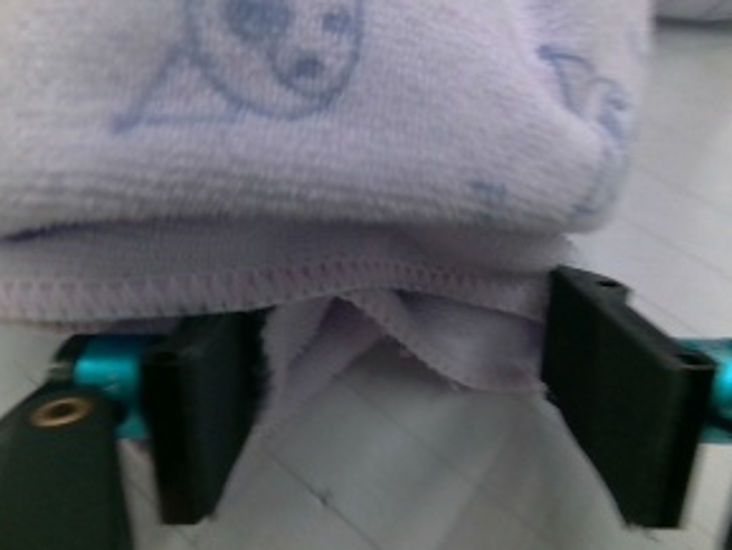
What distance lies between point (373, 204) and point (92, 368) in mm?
43

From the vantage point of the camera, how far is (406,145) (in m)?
0.07

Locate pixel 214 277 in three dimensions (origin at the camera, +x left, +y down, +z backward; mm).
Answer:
(21, 0, -76)

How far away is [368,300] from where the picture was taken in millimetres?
87

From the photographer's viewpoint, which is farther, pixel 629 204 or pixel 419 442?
pixel 629 204

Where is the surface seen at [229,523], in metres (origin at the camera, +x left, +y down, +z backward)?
(0.024, 0.044, -0.096)

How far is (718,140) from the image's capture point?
0.16 meters

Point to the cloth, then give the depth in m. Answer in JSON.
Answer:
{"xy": [254, 140], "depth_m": 0.065}

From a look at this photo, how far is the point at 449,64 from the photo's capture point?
0.07 m

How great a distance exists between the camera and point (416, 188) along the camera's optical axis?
0.07 m

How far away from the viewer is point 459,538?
0.10 meters

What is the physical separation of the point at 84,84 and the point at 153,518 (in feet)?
0.23

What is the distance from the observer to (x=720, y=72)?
0.597 feet

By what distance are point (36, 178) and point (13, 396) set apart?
64mm

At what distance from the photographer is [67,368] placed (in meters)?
0.07

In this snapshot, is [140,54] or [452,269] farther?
[452,269]

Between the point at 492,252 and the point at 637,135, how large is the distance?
0.337 ft

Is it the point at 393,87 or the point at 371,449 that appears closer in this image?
the point at 393,87
